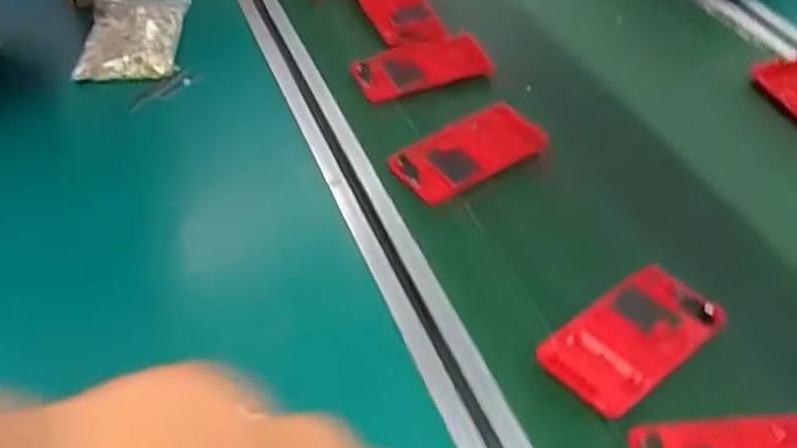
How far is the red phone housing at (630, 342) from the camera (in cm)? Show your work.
Opposite edges: (570, 390), (688, 287)
Actual size ≈ 9.9 cm
Size in the image = sqrt((688 - 570)^2 + (390 - 287)^2) = 157 px
Focal length ≈ 720 px
Depth = focal length * actual size / size in the image = 720 * 9.9 / 157 = 45.4 cm
